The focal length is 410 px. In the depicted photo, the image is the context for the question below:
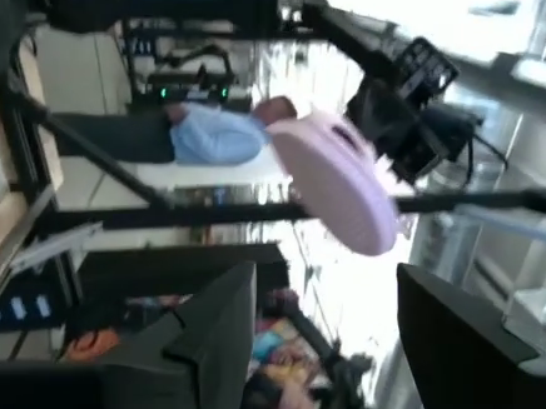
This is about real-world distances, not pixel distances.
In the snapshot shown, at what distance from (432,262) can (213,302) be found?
2.878 m

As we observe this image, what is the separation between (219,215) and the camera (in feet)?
2.394

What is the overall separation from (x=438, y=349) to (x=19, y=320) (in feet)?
2.802

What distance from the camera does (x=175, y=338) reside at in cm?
6.5

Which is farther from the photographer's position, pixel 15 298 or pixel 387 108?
pixel 15 298

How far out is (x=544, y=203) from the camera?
0.801m

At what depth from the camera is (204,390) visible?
62 mm

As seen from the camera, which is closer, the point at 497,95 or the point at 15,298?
the point at 15,298

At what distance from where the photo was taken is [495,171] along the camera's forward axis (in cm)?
239.4

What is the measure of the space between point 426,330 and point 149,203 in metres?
0.680

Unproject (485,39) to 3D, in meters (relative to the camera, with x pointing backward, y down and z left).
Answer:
(-2.175, -0.911, -1.171)

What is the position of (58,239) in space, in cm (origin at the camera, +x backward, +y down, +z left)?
(-66.9, 5.7, 34.5)

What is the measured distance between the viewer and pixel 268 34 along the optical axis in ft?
1.891

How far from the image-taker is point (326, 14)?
1.658ft

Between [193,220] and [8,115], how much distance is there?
313 mm

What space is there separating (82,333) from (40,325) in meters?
0.076

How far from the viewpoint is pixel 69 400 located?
0.036 metres

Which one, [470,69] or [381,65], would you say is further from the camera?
[470,69]

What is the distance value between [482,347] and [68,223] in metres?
0.741

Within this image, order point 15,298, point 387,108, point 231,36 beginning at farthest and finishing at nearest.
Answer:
1. point 15,298
2. point 231,36
3. point 387,108

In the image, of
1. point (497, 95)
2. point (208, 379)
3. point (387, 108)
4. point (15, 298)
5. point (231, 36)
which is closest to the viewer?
point (208, 379)

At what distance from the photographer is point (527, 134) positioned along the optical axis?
2237 millimetres

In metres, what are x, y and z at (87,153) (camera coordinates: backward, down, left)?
(-0.676, -0.083, 0.301)
